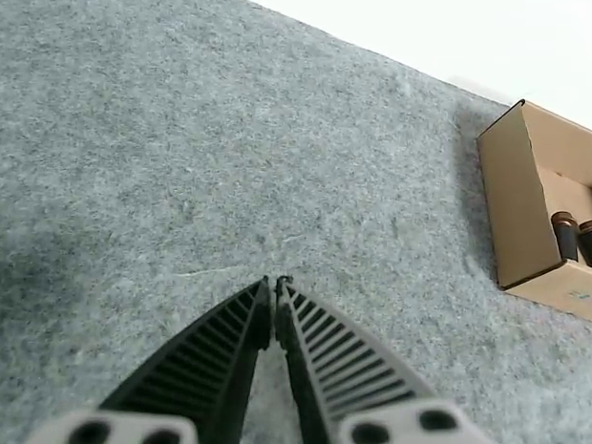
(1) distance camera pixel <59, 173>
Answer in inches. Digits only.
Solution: 8.7
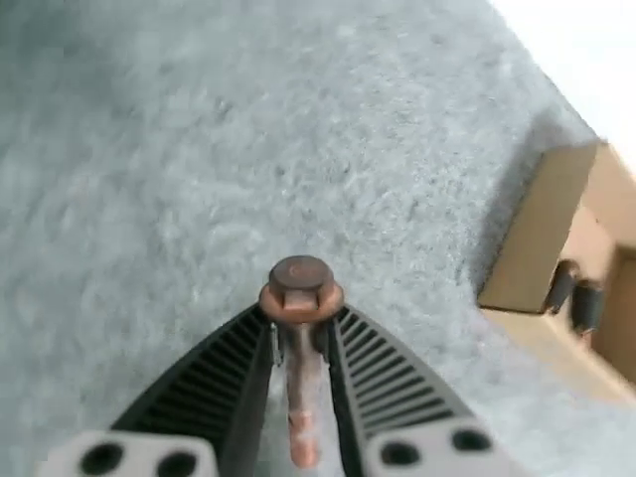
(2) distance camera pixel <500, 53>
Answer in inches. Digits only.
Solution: 13.5
